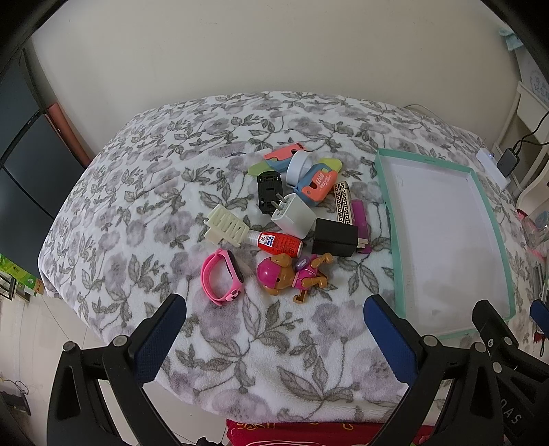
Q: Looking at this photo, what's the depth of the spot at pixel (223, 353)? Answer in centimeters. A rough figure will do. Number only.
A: 21
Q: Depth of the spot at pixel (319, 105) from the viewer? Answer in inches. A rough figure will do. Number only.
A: 17
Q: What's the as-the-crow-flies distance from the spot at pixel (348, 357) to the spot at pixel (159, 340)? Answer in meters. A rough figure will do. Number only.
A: 0.20
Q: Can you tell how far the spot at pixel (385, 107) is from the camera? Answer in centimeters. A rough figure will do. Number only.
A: 43
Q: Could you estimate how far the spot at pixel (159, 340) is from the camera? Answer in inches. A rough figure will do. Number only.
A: 3
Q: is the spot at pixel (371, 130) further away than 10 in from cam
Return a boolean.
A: true
